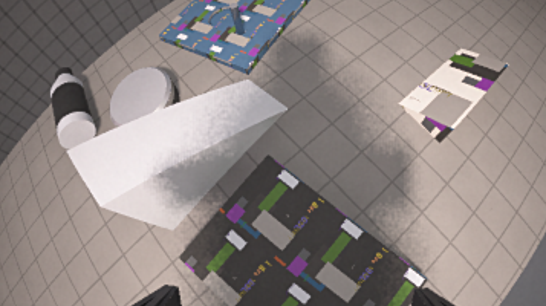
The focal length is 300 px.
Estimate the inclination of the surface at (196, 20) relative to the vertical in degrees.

90°

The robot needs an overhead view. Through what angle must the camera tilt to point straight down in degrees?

22°

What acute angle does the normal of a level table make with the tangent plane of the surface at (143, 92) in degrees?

90°

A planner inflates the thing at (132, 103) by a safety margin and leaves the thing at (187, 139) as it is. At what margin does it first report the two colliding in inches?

1.1 inches

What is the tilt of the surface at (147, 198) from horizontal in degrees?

90°

